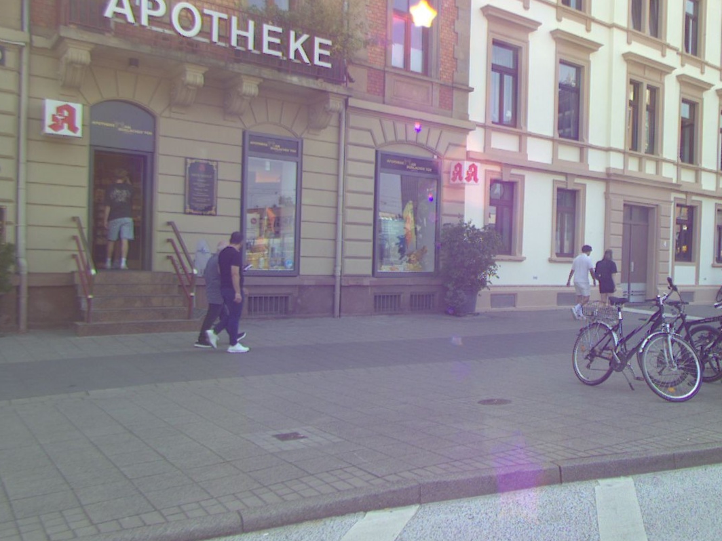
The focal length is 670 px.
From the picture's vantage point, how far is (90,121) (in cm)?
1215

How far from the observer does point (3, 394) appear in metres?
6.86

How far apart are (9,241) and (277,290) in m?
4.76

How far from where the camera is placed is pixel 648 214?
69.0ft

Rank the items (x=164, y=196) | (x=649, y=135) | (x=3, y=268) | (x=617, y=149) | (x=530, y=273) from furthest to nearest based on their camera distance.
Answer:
(x=649, y=135) → (x=617, y=149) → (x=530, y=273) → (x=164, y=196) → (x=3, y=268)

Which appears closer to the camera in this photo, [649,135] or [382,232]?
[382,232]

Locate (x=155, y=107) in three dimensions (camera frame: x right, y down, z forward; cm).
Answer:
(-362, -281, 1259)

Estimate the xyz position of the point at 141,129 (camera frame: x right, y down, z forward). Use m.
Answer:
(-3.87, -2.42, 12.58)

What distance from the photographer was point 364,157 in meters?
14.8

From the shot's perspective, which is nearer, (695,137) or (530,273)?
(530,273)

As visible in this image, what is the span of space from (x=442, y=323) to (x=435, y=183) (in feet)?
12.1

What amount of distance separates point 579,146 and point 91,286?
13416 millimetres

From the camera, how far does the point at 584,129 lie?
61.8ft

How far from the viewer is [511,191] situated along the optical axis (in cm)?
1772

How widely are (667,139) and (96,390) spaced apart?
19.2 meters

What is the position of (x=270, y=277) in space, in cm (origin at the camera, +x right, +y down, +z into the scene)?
(-176, 13, 1373)

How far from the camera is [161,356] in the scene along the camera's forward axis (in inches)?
353

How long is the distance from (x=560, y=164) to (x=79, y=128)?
39.4 feet

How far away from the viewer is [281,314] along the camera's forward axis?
550 inches

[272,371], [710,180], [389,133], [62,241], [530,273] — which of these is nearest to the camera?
[272,371]

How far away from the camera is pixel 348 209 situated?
48.0 feet

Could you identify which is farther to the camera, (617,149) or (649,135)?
(649,135)

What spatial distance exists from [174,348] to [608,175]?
14.1 metres
